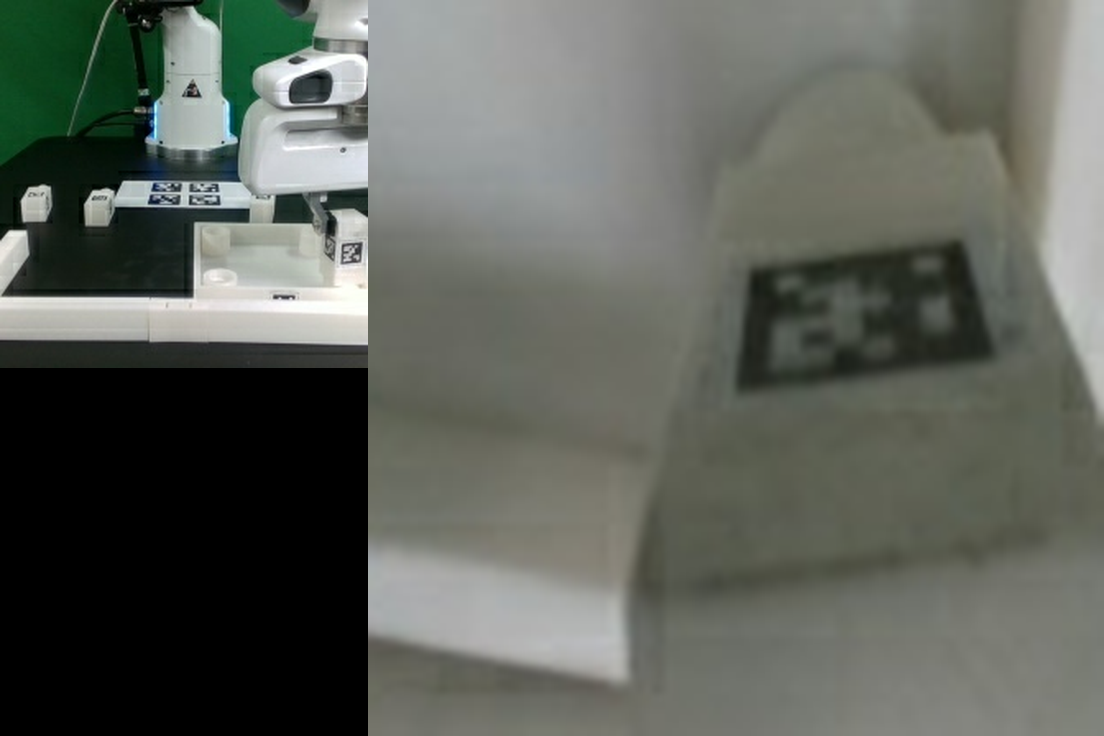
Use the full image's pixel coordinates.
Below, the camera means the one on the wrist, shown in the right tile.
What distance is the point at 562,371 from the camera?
5.98 inches

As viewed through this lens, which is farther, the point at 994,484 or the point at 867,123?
the point at 867,123

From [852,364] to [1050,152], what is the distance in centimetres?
4.6

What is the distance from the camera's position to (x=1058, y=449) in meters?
0.073

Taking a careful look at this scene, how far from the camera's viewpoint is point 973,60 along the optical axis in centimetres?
14.3

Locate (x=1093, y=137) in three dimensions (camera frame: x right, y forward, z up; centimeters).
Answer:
(3.9, 12.0, 1.4)

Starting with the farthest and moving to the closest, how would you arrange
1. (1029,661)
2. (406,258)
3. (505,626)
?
(406,258)
(505,626)
(1029,661)

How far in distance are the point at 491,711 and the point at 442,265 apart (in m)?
0.034

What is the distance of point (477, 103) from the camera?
0.148 metres

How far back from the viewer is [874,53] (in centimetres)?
14.5

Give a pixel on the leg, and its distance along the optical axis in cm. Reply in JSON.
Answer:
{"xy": [894, 569], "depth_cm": 6.6}

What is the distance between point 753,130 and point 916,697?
0.085m

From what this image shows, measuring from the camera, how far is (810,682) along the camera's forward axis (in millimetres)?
68

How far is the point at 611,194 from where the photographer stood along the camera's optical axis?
149mm

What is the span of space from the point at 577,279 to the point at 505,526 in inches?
0.89

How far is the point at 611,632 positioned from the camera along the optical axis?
0.130 meters

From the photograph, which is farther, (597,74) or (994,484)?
(597,74)

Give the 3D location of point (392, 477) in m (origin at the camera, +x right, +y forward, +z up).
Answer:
(-0.041, 0.141, -0.007)
